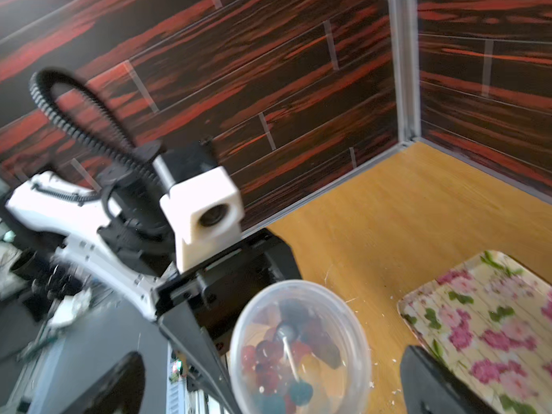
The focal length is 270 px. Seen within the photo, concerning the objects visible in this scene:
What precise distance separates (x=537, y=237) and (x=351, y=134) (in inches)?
18.97

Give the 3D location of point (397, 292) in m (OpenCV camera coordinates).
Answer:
(0.231, 0.153, 0.517)

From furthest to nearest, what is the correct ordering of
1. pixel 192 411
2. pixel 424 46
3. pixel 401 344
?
1. pixel 424 46
2. pixel 192 411
3. pixel 401 344

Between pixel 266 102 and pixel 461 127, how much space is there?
0.493 m

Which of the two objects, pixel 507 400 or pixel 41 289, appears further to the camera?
pixel 41 289

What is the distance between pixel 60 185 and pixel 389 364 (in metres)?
0.561

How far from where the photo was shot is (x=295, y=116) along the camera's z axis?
2.429 ft

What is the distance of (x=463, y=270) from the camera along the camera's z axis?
496 millimetres

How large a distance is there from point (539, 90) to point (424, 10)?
0.301m

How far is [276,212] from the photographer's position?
2.900 feet

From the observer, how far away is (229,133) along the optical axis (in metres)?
0.710

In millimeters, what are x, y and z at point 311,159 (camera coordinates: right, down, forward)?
(107, -134, 824)

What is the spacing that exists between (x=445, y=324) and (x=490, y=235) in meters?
0.207

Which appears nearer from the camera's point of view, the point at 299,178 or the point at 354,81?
the point at 354,81

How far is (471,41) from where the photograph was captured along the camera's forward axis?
0.564m

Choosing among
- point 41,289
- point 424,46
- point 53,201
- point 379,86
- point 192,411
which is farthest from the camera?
point 41,289

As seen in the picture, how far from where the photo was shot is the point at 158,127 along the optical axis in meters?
0.650

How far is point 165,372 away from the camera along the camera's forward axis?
0.564 m

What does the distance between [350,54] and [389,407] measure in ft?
2.347

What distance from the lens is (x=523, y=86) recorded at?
0.511 m

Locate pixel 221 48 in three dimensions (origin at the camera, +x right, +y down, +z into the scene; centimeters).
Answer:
(-12.5, -33.5, 60.8)

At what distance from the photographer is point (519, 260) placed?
479mm

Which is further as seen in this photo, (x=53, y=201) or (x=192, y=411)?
(x=192, y=411)
